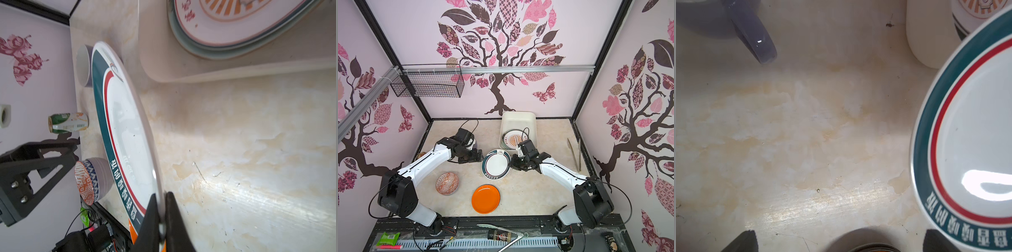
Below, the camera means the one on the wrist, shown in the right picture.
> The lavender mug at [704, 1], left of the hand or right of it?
left
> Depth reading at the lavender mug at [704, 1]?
approximately 11 cm
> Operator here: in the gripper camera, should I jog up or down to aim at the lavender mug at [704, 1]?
up
